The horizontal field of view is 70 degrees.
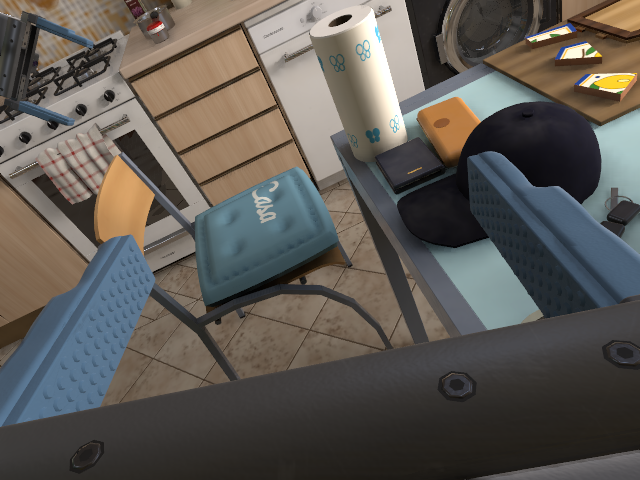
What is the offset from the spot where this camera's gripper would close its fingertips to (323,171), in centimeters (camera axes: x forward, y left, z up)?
(192.9, -2.2, 30.7)

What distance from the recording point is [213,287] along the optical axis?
116.8cm

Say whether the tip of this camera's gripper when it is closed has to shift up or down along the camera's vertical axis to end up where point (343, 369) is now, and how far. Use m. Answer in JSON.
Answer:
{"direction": "down", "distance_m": 0.024}

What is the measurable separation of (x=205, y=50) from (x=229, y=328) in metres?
1.044

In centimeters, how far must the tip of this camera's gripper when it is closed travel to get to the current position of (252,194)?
127.1

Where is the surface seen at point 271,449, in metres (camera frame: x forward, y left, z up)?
(0.056, 0.006, -0.026)

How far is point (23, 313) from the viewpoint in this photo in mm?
2105

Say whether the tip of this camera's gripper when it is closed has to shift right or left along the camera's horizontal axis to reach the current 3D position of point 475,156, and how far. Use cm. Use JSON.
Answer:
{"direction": "right", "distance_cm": 5.4}

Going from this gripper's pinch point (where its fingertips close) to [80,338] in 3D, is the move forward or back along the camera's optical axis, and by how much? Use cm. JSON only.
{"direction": "back", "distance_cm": 4.0}

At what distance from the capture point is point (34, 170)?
174.5 cm

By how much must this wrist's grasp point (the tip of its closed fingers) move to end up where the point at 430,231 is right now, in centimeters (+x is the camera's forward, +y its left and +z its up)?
(46.8, -15.7, 0.5)

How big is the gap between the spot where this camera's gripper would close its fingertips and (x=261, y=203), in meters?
1.212

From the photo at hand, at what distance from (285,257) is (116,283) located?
1.019 meters

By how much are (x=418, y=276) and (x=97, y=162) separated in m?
1.484

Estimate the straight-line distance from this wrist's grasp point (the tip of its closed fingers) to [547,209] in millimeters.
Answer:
75

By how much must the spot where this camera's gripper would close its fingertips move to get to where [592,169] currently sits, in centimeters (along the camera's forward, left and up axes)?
(41.5, -34.5, 8.2)

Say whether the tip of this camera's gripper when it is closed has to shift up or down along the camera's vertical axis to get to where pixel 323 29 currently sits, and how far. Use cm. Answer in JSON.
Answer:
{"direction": "up", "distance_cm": 31.8}

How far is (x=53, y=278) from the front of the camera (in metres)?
2.037

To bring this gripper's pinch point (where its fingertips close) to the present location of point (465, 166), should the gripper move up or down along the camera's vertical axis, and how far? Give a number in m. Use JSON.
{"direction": "up", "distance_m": 0.093}

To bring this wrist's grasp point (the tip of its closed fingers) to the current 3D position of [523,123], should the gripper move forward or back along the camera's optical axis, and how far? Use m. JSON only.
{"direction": "forward", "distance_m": 0.417}
